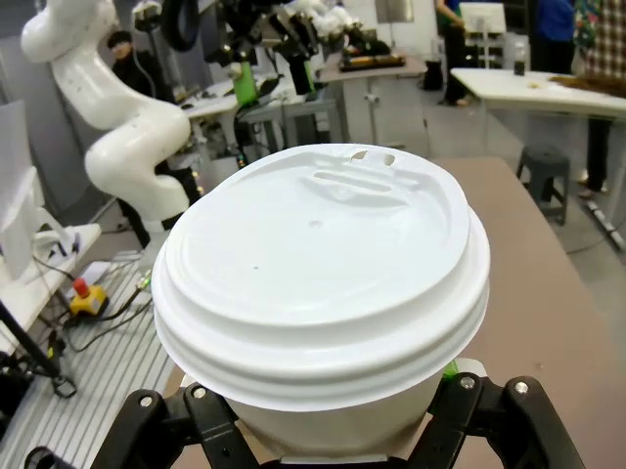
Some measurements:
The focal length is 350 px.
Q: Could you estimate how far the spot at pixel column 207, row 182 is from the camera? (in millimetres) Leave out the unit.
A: 2379
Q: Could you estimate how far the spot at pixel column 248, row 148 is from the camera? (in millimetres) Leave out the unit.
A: 2205
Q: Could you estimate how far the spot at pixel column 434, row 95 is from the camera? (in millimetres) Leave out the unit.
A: 4270
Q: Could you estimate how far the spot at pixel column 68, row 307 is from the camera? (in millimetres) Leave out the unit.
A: 780
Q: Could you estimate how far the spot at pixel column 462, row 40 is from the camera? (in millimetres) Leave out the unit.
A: 3371
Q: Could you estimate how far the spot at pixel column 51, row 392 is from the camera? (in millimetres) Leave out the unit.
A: 594
